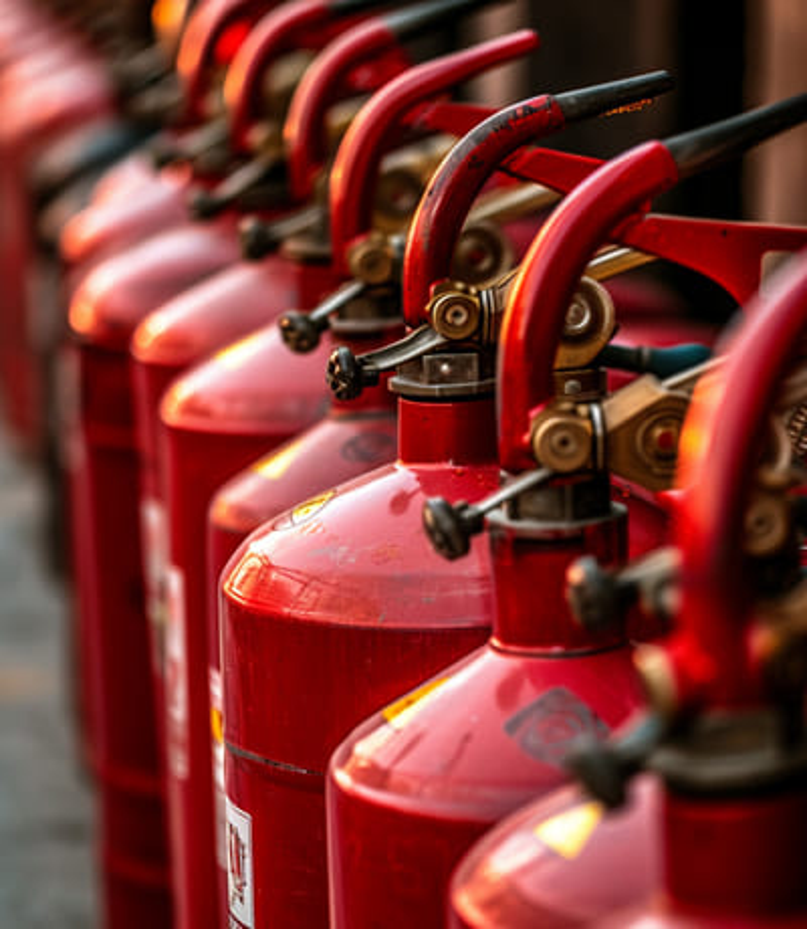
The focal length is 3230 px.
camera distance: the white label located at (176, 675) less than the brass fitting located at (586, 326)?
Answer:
no
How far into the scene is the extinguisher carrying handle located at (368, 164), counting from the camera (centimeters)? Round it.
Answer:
180 cm
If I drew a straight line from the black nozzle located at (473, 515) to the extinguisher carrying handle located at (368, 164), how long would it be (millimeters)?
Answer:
408 mm
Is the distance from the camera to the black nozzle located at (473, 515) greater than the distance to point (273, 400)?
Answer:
no
